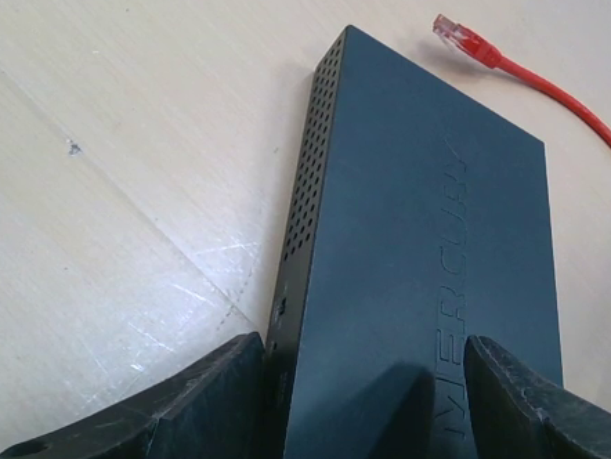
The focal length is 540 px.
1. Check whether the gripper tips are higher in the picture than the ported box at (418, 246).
No.
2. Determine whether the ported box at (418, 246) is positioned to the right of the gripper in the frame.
Yes.
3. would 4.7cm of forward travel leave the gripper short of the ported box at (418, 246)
No.
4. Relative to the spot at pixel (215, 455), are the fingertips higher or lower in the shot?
Higher.
